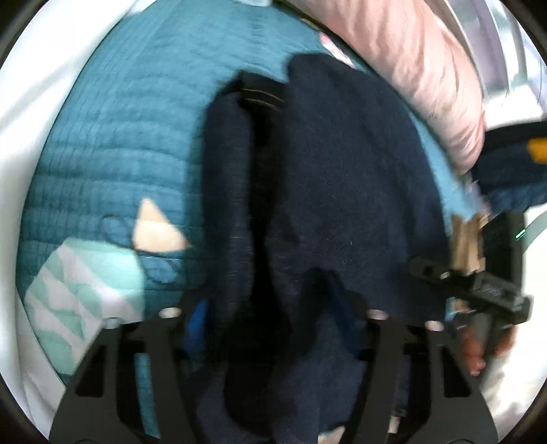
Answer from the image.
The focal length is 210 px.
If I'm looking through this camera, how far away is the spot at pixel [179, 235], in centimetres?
About 12cm.
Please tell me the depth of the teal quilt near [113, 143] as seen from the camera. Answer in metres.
About 0.10m.
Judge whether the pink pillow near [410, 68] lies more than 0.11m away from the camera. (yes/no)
Yes.
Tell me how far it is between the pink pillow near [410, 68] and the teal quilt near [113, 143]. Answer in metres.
About 0.46m.
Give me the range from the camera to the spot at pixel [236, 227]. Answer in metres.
About 0.11m.
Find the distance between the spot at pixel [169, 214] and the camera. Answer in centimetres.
About 11cm.
